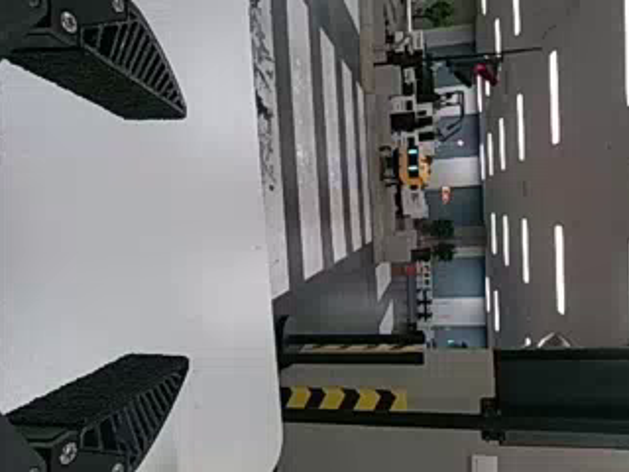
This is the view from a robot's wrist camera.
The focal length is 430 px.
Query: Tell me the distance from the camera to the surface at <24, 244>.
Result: 27.3 centimeters
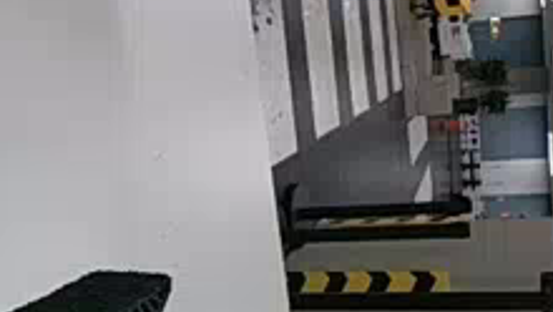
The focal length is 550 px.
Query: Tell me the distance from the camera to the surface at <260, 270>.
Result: 61.4 centimeters
